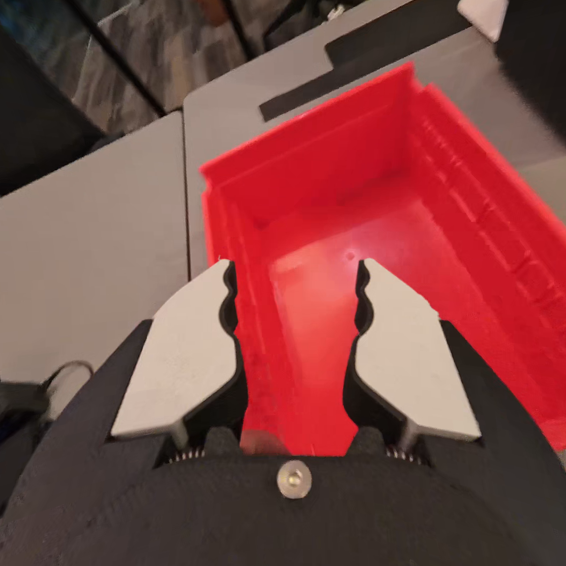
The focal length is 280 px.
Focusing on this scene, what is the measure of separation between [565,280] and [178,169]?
1.651 ft

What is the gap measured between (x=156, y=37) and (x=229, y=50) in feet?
3.30

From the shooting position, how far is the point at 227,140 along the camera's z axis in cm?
45.6

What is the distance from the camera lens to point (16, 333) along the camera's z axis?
1.520ft

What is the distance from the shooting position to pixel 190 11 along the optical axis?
8.022 ft

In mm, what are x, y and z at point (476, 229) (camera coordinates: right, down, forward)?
(154, -42, 214)

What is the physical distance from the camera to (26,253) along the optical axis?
543mm

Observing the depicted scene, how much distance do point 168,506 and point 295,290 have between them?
26.2 centimetres

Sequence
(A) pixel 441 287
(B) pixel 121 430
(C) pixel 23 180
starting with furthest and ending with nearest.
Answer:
1. (C) pixel 23 180
2. (A) pixel 441 287
3. (B) pixel 121 430

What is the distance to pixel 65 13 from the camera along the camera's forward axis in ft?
11.90

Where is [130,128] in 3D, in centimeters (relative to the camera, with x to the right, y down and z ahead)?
(-104.5, -106.9, 201.0)

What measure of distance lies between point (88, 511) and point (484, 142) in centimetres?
25.3

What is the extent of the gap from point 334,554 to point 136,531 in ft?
0.10

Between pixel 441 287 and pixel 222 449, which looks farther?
pixel 441 287

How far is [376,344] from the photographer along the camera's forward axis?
3.12 inches

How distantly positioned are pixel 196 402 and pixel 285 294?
0.24m

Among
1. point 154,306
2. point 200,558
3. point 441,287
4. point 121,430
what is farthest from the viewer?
point 154,306

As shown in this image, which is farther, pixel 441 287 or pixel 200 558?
pixel 441 287

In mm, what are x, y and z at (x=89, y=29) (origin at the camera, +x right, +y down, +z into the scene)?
(-813, -1069, 1239)

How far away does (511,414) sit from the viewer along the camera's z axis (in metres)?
0.06

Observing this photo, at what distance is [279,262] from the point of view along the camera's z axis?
0.33 meters

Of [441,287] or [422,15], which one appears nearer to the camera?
[441,287]

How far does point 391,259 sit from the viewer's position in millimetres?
280
